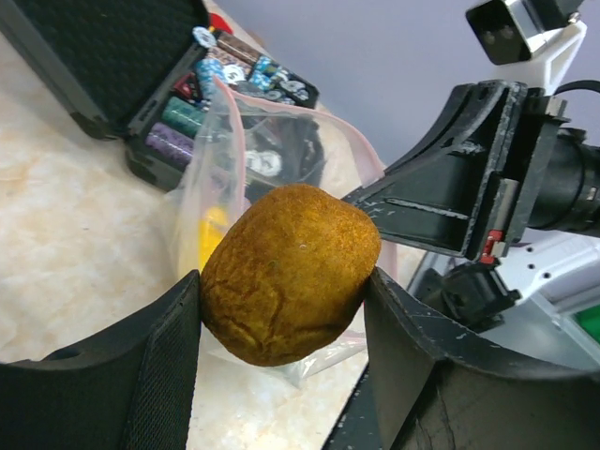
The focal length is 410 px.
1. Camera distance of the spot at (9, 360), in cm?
Looks like 34.8 cm.
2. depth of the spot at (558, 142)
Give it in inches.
Its depth is about 9.5 in.
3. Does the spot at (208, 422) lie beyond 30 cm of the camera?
yes
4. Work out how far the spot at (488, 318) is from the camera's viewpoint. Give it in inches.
20.3 in or so.
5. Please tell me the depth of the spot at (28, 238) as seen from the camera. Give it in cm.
40.7 cm or so.
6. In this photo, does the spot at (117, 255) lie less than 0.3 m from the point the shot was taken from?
no
